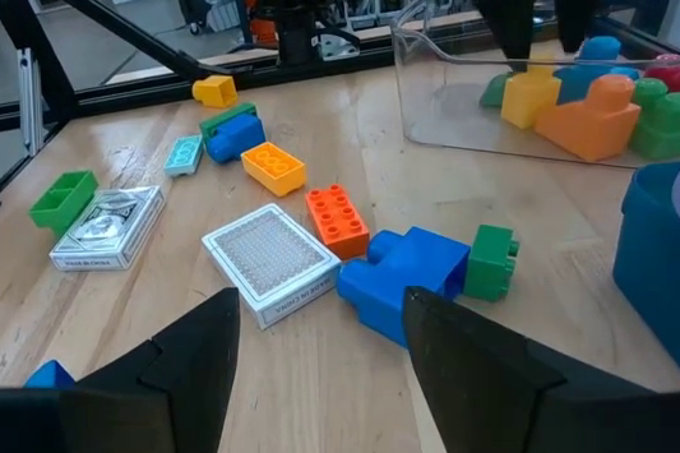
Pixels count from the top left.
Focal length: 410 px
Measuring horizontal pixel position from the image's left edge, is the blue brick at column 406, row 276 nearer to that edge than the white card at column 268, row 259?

no

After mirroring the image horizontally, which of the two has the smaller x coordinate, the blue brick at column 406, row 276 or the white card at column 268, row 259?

the blue brick

